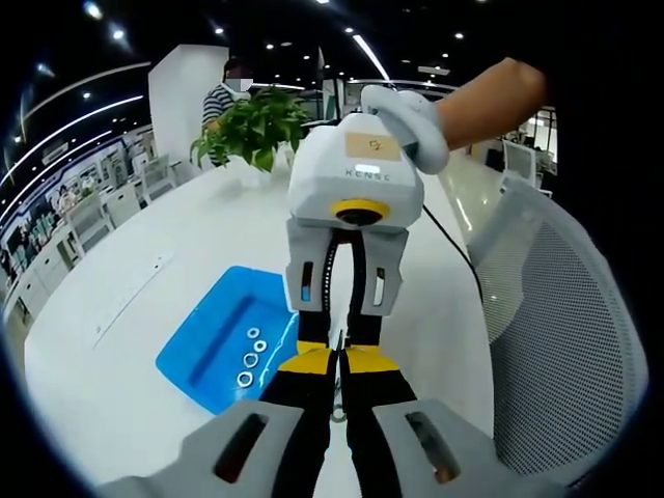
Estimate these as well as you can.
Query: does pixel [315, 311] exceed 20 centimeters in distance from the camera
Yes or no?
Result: No.
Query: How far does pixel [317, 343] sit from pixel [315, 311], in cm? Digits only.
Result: 2.3
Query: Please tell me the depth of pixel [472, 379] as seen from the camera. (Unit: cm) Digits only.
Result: 17.1
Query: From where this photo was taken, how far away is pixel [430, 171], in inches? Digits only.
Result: 4.3
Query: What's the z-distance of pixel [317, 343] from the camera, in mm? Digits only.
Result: 143
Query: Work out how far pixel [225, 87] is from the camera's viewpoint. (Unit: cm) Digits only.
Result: 108.6
